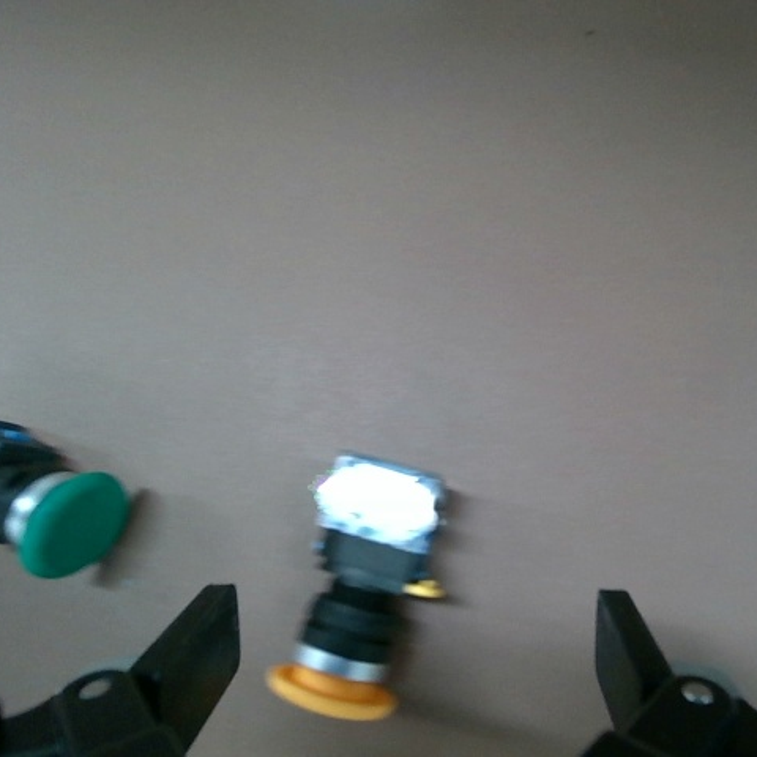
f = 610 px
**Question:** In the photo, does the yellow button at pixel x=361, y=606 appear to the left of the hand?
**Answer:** Yes

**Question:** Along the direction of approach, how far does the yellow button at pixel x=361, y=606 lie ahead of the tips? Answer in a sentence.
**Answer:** The approach depth from the fingertips to the yellow button at pixel x=361, y=606 is about 0.021 meters.

